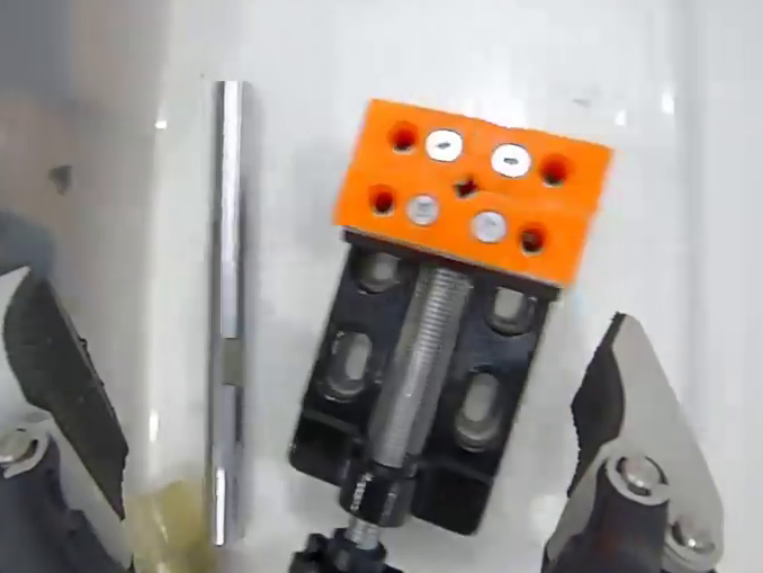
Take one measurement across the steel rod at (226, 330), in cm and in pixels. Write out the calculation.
True size ~ 15.6 cm
Edge pixels: (223, 546), (231, 81)
Apparent size = sqrt((231 - 223)**2 + (546 - 81)**2) = 465 px
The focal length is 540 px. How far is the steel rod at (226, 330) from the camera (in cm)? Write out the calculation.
Distance = focal length * true size / apparent size = 540 * 15.6 / 465 = 18.1 cm
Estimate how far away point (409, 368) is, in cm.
12.1
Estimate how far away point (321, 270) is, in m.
0.177
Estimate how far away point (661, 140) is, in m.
0.155
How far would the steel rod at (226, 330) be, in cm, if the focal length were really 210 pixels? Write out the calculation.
Distance = focal length * true size / apparent size = 210 * 15.6 / 465 = 7.0 cm
